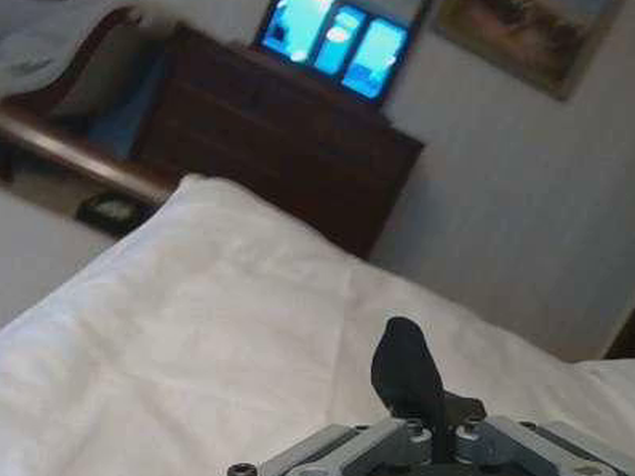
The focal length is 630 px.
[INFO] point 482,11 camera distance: 10.1 ft
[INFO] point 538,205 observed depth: 10.8 ft
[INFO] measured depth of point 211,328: 2.4 ft
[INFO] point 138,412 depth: 1.8 ft
